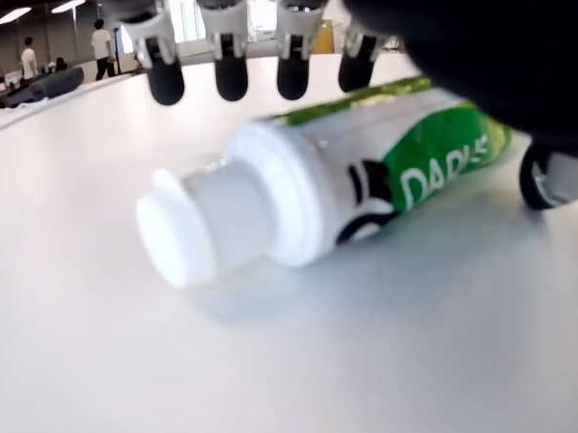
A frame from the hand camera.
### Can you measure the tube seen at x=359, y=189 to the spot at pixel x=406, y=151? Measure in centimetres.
Measured in 3D, the distance from the tube seen at x=359, y=189 to the spot at pixel x=406, y=151 is 1.6 centimetres.

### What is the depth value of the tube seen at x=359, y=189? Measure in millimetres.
In this image, the depth of the tube seen at x=359, y=189 is roughly 63 millimetres.

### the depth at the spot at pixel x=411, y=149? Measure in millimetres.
Relative to the camera, the spot at pixel x=411, y=149 sits at a depth of 73 millimetres.

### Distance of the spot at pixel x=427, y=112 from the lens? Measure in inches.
The depth of the spot at pixel x=427, y=112 is 3.0 inches.

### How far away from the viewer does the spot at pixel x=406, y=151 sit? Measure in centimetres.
In this image, the depth of the spot at pixel x=406, y=151 is roughly 7.2 centimetres.

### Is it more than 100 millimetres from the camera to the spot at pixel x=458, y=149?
No.

